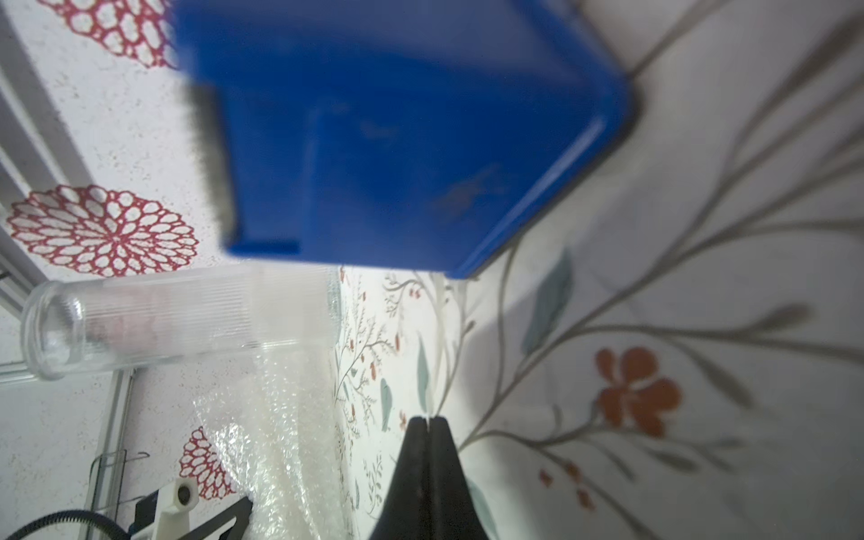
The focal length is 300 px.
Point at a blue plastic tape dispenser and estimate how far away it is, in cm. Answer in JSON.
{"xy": [398, 141], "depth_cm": 4.3}
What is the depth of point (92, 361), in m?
0.232
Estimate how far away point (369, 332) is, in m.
0.208
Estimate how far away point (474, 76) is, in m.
0.039
